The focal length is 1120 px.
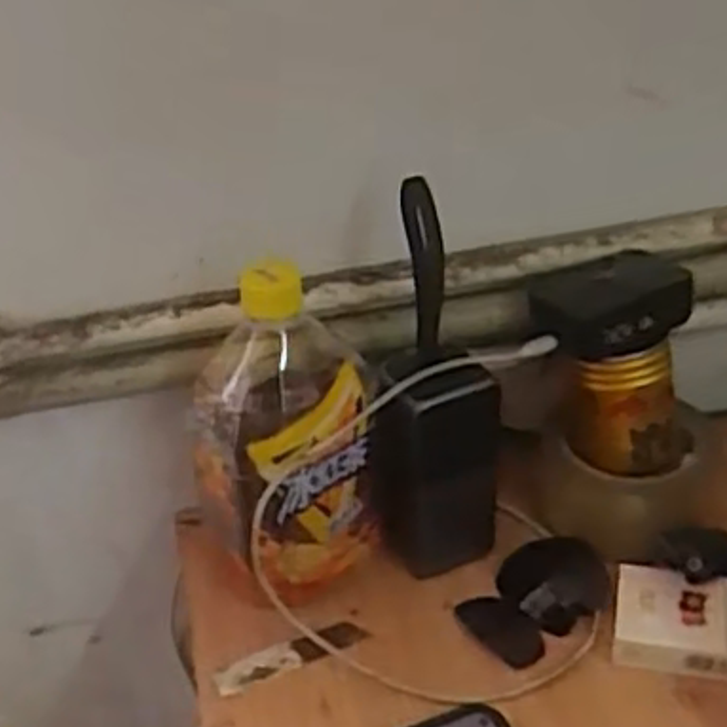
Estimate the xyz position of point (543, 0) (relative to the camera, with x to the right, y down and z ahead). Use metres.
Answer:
(0.078, -0.157, 0.504)

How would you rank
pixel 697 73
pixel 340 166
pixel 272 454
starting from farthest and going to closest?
1. pixel 340 166
2. pixel 697 73
3. pixel 272 454

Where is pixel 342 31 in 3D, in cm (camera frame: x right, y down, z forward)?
(-1.1, -16.1, 55.7)

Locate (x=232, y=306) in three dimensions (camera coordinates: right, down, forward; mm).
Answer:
(-73, -31, 620)

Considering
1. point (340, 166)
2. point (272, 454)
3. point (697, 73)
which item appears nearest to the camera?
point (272, 454)

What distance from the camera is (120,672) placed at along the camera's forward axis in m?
0.821

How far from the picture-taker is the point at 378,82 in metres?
0.602

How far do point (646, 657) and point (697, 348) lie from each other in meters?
0.239

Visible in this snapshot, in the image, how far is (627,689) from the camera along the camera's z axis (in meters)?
0.593

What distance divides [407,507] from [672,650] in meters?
0.166

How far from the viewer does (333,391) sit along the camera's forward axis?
22.79 inches

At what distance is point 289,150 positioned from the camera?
0.719 meters

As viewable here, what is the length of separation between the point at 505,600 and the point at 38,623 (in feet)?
1.096

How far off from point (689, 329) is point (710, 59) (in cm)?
18.8

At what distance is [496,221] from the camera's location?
2.554 ft

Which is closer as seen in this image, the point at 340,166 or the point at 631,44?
the point at 631,44

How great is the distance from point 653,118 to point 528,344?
15.3 cm

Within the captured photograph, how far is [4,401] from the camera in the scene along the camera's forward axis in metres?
0.622

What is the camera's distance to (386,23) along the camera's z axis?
20.74 inches

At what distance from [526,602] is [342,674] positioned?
12.2cm

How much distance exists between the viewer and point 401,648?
2.045 ft

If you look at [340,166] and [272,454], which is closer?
[272,454]
